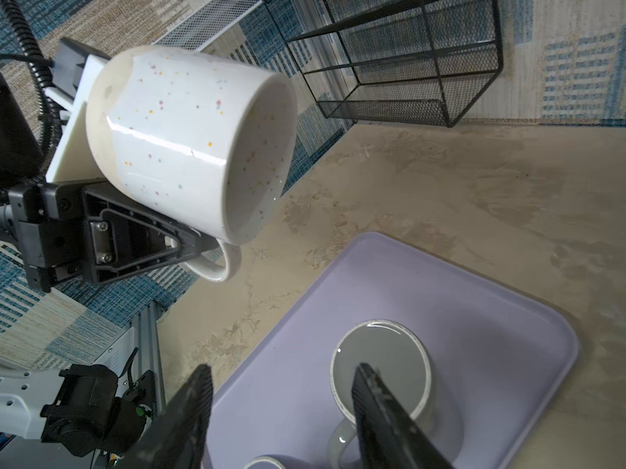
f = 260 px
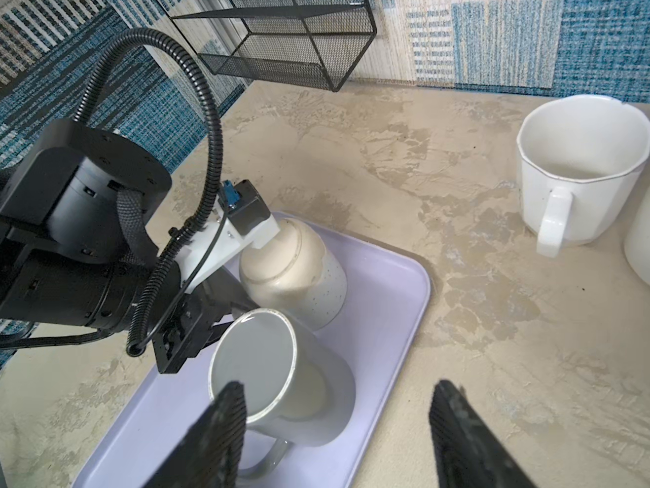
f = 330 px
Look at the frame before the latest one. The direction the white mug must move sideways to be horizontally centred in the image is right.
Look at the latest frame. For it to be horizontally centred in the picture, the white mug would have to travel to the left.
